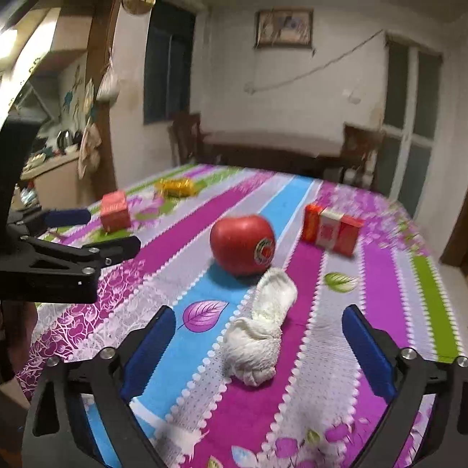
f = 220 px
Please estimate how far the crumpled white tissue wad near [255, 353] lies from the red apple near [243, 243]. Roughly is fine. 11cm
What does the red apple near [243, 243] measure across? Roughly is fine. 7cm
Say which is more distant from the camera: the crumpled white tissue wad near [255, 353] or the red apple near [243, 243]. the red apple
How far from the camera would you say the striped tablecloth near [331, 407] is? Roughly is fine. 13cm
